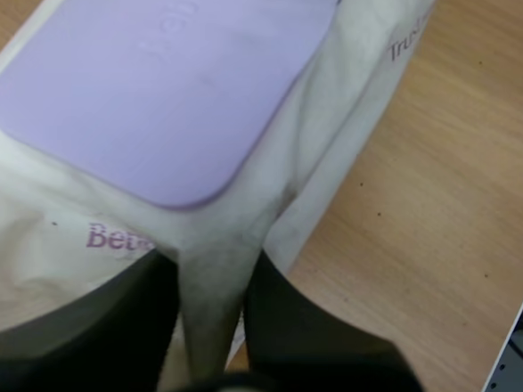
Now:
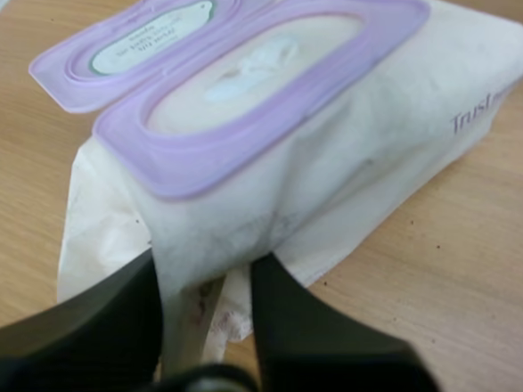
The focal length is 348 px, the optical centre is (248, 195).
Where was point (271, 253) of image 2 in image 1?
moved
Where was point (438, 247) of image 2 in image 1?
[379, 214]
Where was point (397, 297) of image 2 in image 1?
[325, 249]
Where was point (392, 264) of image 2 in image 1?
[329, 217]
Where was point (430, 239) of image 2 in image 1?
[373, 204]
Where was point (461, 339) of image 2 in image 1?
[370, 303]
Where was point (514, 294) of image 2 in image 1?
[431, 274]
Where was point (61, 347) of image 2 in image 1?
on the gripper
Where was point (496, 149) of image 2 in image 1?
[460, 139]
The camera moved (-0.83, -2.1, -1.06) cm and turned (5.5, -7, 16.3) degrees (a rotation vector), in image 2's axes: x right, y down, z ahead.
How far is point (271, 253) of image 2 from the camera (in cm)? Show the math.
Match in image 1: it moved, so can't triangulate
Depth by eye ≈ 11.2 cm
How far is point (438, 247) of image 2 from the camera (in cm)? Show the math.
Match in image 1: (379, 214)
Lens distortion: small
Corrected for the turn = (379, 214) rotated by (-5.5, 7, -16.3) degrees = (435, 203)
Disparity in y = 203 − 247 = -44 px
Pixels from centre = 203 − 195 = 8 px
Depth = (focal length × move down − pixels from centre × move ahead) ÷ disparity = (348 × (-2.1) − 8 × (-1.06)) ÷ (-44) = (-730.8 − (-8.48)) ÷ (-44) = -722.32 ÷ (-44) = 16.4 cm
